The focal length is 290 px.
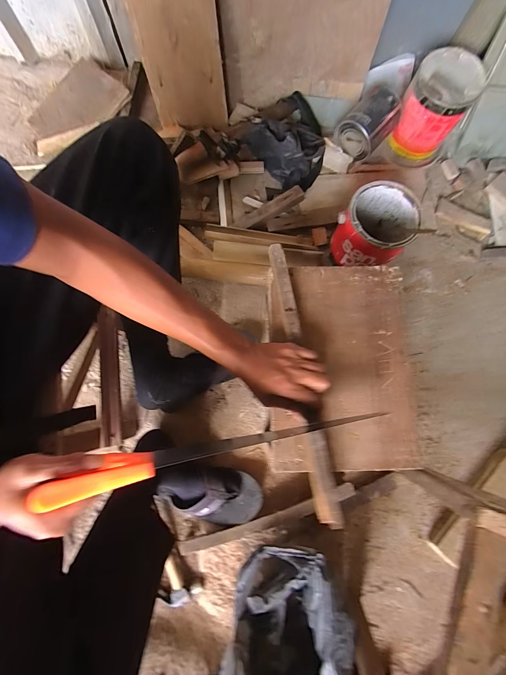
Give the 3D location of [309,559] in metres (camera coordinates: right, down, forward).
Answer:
(0.099, 0.387, 0.499)

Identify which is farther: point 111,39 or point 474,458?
point 111,39

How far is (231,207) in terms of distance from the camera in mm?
753

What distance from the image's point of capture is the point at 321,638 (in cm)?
46.8

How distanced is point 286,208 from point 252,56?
371mm

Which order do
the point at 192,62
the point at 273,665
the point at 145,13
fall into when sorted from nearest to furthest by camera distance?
the point at 273,665
the point at 145,13
the point at 192,62

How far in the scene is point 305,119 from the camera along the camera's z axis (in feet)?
2.553

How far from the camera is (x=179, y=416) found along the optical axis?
2.193 feet

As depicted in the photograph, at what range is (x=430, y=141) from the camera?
0.732 metres

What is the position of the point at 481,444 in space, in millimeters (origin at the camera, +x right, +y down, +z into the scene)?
(511, 238, 641)

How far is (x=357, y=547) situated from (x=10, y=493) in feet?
2.042

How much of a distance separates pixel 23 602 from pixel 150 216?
59.3 cm

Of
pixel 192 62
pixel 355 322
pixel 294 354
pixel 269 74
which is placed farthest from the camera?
pixel 269 74

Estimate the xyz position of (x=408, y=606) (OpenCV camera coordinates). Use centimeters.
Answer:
(30.9, 53.5, 57.1)

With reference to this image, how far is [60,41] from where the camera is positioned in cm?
80.6

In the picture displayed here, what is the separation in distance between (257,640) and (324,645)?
145 mm

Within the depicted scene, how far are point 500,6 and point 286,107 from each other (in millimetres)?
491

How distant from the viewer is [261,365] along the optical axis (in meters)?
0.394

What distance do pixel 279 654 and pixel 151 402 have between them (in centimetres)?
51.8

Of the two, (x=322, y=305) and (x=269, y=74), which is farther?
(x=269, y=74)

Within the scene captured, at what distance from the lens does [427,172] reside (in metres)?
0.775

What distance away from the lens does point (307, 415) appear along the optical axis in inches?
15.91

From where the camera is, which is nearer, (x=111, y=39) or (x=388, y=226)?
(x=388, y=226)
